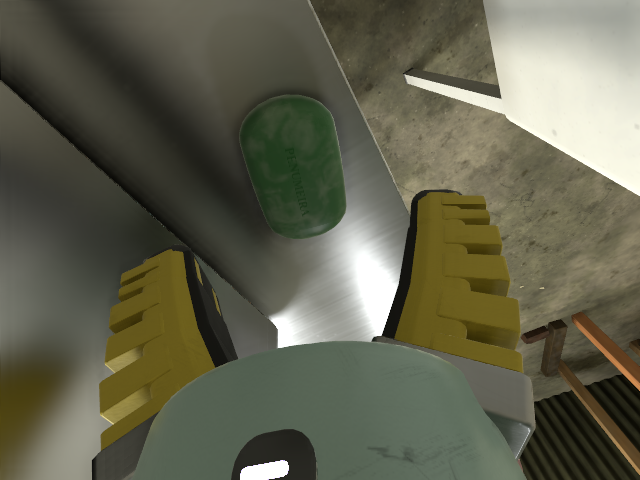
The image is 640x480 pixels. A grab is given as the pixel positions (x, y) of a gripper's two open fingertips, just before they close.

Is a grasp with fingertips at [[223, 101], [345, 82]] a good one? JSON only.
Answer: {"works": false, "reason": "slips"}

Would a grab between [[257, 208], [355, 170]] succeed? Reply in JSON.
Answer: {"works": true}

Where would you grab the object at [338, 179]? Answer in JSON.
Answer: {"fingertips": [[238, 179], [356, 154]]}

